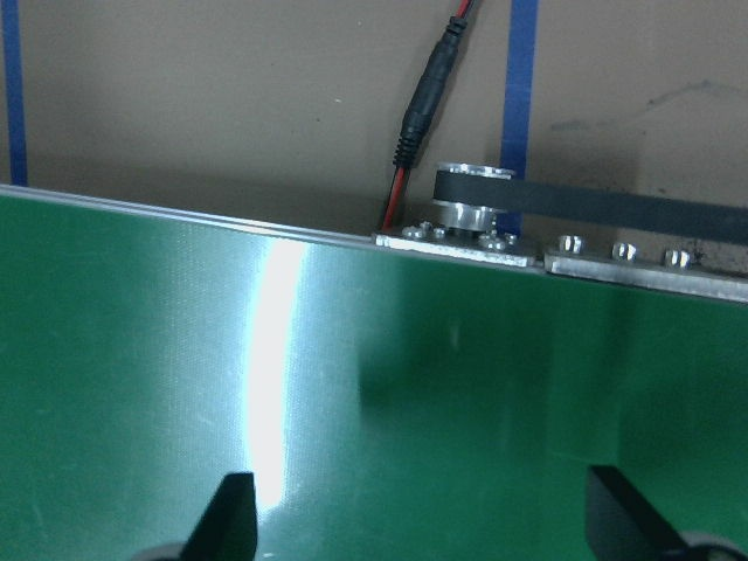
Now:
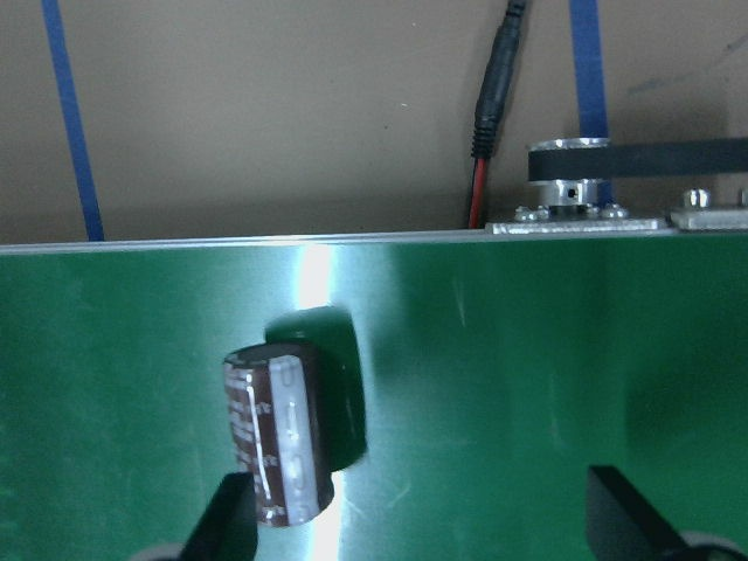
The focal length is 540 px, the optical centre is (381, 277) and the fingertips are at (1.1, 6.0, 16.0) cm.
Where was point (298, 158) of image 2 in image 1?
[229, 135]
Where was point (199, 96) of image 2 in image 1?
[142, 55]
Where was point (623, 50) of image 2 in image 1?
[552, 87]
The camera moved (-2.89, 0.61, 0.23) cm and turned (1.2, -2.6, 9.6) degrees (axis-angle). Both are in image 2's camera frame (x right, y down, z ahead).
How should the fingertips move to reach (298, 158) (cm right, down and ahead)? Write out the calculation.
Match in image 1: (229, 135)
Lens distortion: small
With the camera's turn undone = (229, 135) rotated by (-1.2, 2.6, -9.6) degrees = (236, 173)
Parallax in x = 236 - 298 = -62 px
Pixels from centre = 236 - 381 = -145 px
Depth = (focal length * move right - pixels from centre * move ahead) / parallax = (540 * (-2.89) - (-145) * 0.23) / (-62) = (-1560.6 - (-33.35)) / (-62) = -1527.25 / (-62) = 24.6 cm
Right of the camera = (x - centre x) * depth / focal length = (298 - 381) * 24.6 / 540 = -3.8 cm
Down from the camera = (y - centre y) * depth / focal length = (158 - 277) * 24.6 / 540 = -5.4 cm
From the fingertips = (right, down, depth) - fingertips = (-3.8, -5.4, 24.6) - (1.1, 6.0, 16.0) = (-4.9, -11.4, 8.6) cm
If I closed now, would that point be between the fingertips? no
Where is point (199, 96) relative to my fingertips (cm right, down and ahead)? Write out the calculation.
Match in image 1: (142, 55)
Lens distortion: small
With the camera's turn undone = (142, 55) rotated by (-1.2, 2.6, -9.6) degrees = (141, 112)
Parallax in x = 141 - 199 = -58 px
Pixels from centre = 141 - 381 = -240 px
Depth = (focal length * move right - pixels from centre * move ahead) / parallax = (540 * (-2.89) - (-240) * 0.23) / (-58) = (-1560.6 - (-55.2)) / (-58) = -1505.4 / (-58) = 26.0 cm
Right of the camera = (x - centre x) * depth / focal length = (199 - 381) * 26.0 / 540 = -8.8 cm
Down from the camera = (y - centre y) * depth / focal length = (96 - 277) * 26.0 / 540 = -8.7 cm
From the fingertips = (right, down, depth) - fingertips = (-8.8, -8.7, 26.0) - (1.1, 6.0, 16.0) = (-9.9, -14.7, 10.0) cm
If I closed now, would that point be between the fingertips? no
